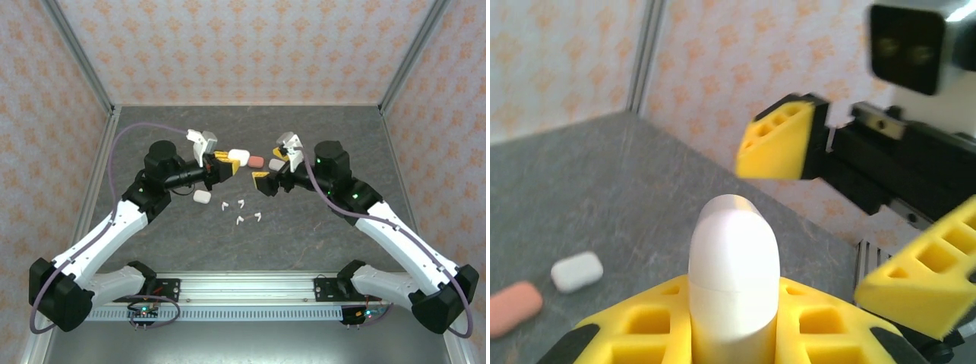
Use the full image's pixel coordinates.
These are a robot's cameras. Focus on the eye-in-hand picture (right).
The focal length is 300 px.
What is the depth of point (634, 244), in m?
0.48
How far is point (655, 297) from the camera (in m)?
0.07
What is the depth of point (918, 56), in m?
0.14
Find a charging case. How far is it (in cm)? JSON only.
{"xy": [733, 265], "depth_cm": 6.0}
